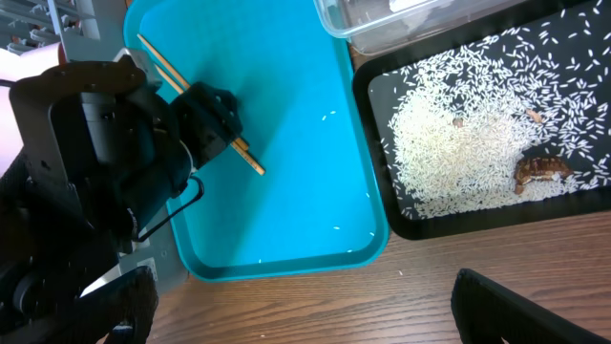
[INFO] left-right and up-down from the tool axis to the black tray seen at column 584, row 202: right: 25cm, down: 7cm
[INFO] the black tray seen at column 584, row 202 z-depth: 28cm
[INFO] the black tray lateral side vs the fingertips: right
